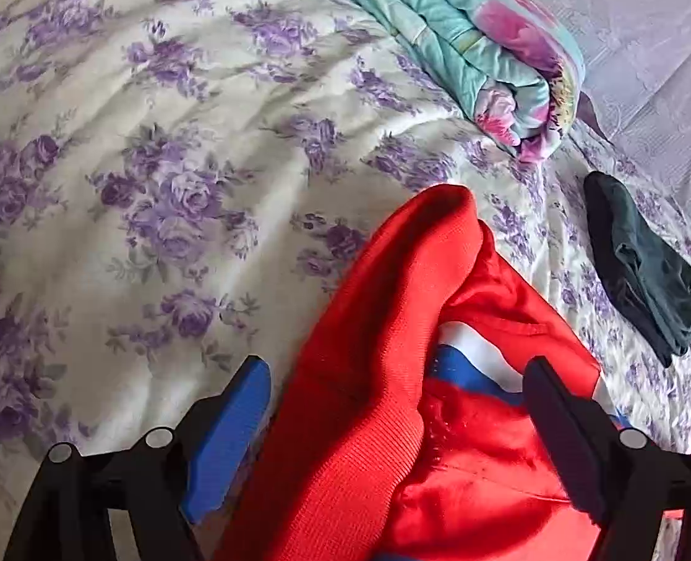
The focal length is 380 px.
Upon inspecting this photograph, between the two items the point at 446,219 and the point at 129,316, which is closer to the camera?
the point at 129,316

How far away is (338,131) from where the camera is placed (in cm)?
21.7

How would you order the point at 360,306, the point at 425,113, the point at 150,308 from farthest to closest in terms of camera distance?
the point at 425,113, the point at 360,306, the point at 150,308

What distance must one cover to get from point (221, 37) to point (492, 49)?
0.844 ft

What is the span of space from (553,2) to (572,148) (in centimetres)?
30.0

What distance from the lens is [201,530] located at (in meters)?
0.096

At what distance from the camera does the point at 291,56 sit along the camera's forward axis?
0.738 feet

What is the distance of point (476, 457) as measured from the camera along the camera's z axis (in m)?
0.134

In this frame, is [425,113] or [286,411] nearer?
[286,411]

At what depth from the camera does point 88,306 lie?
106 mm

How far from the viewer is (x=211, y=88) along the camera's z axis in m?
0.177

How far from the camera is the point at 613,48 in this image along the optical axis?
1.578 feet

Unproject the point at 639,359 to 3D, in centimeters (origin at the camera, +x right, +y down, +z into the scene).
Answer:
(35.1, 10.3, 35.2)

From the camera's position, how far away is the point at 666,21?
0.380 m

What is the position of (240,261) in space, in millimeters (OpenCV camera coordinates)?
(-42, -7, 148)

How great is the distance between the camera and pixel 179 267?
132 millimetres

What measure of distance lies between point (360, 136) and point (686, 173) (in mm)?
739

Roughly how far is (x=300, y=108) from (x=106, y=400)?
0.181 m

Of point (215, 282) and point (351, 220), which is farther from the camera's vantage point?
point (351, 220)

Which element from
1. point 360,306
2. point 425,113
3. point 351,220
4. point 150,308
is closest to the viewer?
point 150,308

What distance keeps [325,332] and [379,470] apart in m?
0.054

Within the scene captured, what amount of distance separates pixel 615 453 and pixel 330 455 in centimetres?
7.9

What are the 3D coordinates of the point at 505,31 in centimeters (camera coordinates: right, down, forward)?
(14.7, -24.0, 28.4)
